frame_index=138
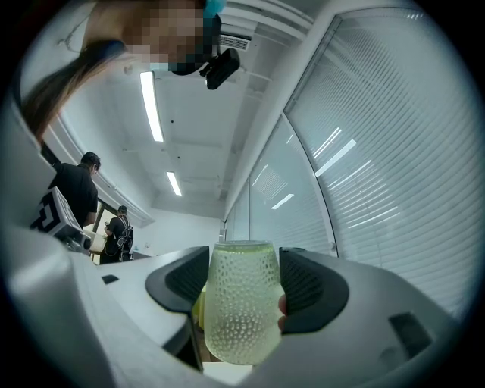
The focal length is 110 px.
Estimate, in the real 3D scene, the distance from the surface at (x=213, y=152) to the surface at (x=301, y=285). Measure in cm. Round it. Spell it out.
Two hundred eighty-six centimetres.
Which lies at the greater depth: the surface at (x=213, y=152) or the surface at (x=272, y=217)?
The surface at (x=213, y=152).
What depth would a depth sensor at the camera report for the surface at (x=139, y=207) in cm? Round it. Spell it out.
Two hundred fifty-seven centimetres.
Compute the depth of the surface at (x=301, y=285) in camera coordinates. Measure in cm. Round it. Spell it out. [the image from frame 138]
Six centimetres.
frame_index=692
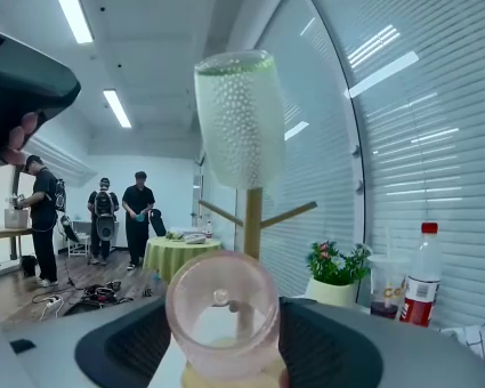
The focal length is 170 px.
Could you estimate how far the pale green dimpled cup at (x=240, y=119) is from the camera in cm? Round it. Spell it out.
Eleven centimetres.
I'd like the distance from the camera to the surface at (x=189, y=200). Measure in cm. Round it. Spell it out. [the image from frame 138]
Four hundred ten centimetres.
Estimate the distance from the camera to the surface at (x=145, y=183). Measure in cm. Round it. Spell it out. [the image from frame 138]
Three hundred twelve centimetres.
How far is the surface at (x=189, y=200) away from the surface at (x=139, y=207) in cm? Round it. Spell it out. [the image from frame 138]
One hundred seventy-eight centimetres.
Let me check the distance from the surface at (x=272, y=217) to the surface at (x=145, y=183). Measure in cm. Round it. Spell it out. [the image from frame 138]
Four hundred nineteen centimetres.
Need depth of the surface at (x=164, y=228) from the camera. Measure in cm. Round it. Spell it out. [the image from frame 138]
Three hundred thirty-eight centimetres.
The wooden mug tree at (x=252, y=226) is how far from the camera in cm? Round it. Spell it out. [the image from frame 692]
Nineteen centimetres.
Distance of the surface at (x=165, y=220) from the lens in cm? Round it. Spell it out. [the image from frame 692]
Three hundred sixty-seven centimetres.
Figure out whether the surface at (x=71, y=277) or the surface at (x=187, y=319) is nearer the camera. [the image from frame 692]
The surface at (x=187, y=319).
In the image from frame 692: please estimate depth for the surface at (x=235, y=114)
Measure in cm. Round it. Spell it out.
Eleven centimetres.
